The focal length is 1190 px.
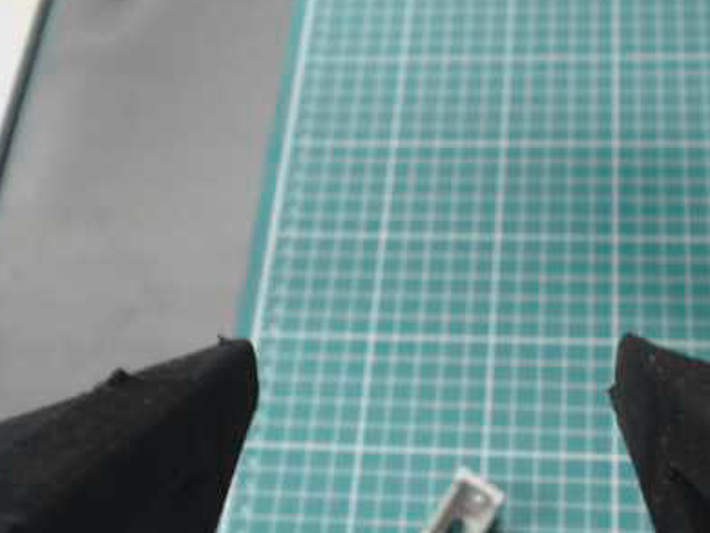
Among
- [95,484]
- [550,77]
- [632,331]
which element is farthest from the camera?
[550,77]

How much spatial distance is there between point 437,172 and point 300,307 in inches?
3.36

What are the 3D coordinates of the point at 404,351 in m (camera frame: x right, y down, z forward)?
(0.020, 0.034, 0.475)

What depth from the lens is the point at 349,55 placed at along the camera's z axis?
21.80 inches

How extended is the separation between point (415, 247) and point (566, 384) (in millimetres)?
89

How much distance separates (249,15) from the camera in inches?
22.63

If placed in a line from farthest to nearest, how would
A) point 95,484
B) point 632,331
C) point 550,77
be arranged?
point 550,77, point 632,331, point 95,484

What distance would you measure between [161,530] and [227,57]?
0.454m

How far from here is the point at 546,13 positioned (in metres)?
0.550

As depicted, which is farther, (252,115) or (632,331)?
(252,115)

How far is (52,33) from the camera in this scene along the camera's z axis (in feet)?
1.919

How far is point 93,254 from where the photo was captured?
1.706ft

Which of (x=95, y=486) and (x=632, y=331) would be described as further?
(x=632, y=331)

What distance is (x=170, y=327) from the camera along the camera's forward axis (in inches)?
19.60

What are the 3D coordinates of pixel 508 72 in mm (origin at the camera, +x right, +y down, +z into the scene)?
(69, -88, 537)

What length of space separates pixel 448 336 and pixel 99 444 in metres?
0.373

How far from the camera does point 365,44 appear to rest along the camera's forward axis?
1.823 ft

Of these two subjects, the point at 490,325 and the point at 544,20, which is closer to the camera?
the point at 490,325

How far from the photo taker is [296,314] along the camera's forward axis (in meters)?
0.491

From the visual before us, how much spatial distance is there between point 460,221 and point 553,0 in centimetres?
12.5

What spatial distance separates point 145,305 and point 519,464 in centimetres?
17.3

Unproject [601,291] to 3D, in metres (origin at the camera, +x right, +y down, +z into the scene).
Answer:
(0.100, 0.010, 0.475)

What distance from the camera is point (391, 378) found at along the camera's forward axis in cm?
46.9
